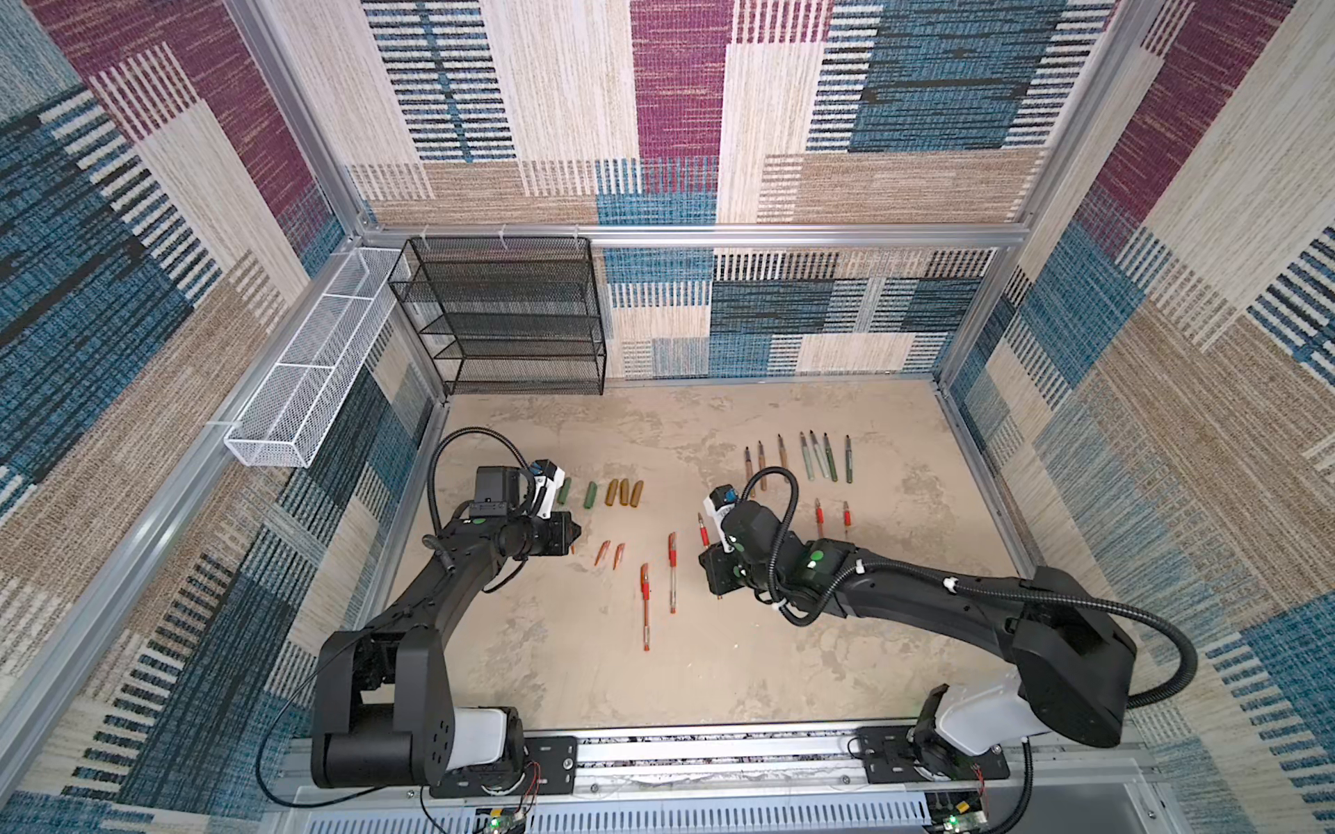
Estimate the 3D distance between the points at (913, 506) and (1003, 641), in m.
0.577
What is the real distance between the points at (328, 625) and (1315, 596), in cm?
127.7
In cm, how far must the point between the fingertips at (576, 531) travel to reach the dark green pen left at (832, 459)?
53.6
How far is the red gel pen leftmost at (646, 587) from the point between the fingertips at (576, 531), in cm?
15.5
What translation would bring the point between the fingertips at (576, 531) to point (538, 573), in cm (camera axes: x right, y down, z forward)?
-7.6, 8.3, 4.5
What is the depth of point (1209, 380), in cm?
64.6
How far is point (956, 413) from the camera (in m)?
1.212
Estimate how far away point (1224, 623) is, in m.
0.638
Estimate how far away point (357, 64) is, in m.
0.757
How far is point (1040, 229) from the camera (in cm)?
93.9
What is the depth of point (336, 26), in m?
0.721
